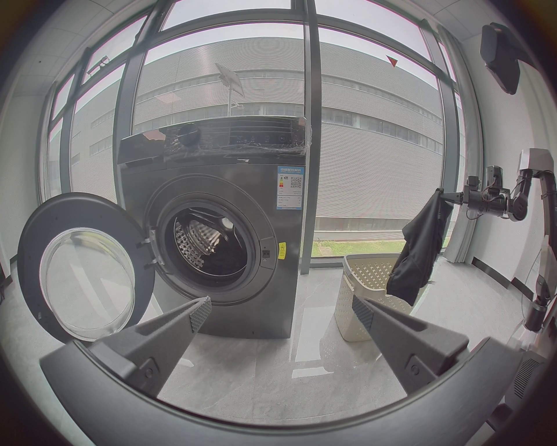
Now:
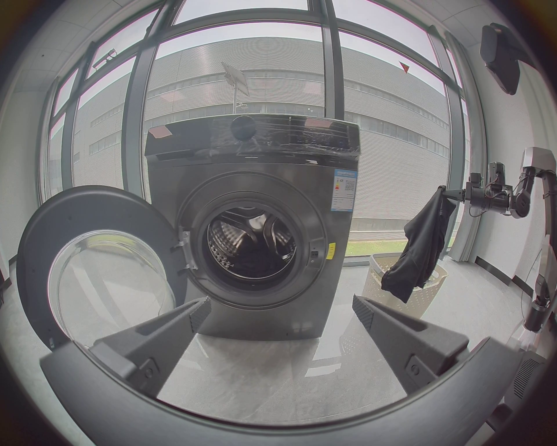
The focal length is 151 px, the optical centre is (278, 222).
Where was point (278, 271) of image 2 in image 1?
[240, 270]
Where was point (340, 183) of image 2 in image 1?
[284, 180]
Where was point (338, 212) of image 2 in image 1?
[285, 211]
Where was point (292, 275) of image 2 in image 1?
[247, 274]
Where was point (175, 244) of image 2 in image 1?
[141, 241]
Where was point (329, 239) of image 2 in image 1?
[278, 238]
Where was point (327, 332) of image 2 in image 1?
[298, 334]
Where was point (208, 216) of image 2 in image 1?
[167, 216]
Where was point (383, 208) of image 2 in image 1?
[369, 207]
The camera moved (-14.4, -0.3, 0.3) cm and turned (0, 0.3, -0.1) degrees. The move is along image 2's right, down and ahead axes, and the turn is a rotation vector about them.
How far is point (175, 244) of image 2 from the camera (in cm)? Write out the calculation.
Same point in image 1: (141, 241)
Lens distortion: too large to triangulate
Depth ≈ 35.2 cm
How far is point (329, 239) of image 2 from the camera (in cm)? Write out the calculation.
Same point in image 1: (278, 238)
Lens distortion: small
With the camera's turn undone = (278, 238) rotated by (0, -0.3, 0.1) degrees = (277, 238)
Disparity in x = 277 - 329 = -52 px
Pixels from centre = 277 - 278 = -1 px
Depth = (focal length * move right - pixels from centre * move ahead) / disparity = (151 * (-14.4) - (-1) * 0.3) / (-52) = (-2174.4 - (-0.3)) / (-52) = -2174.1 / (-52) = 41.8 cm
